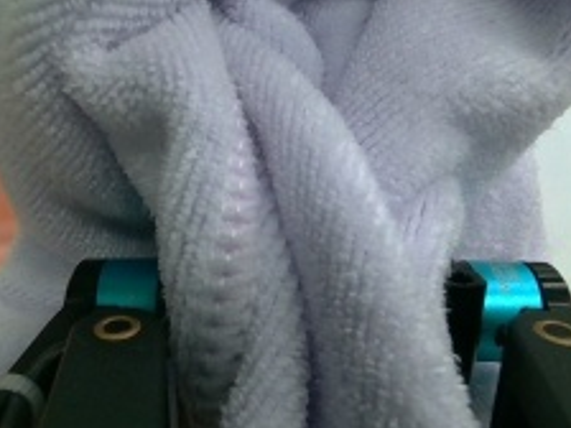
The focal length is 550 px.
(1) Distance of pixel x=414, y=154 from the lens?
[A] 4 centimeters
[B] 14 centimeters
[C] 8 centimeters
Solution: C
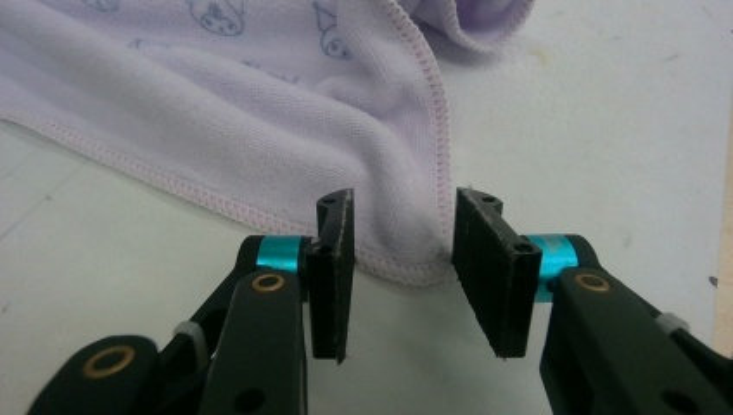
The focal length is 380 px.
(2) Distance of pixel x=329, y=187 from the lens?
[A] 18 centimeters
[B] 10 centimeters
Solution: B
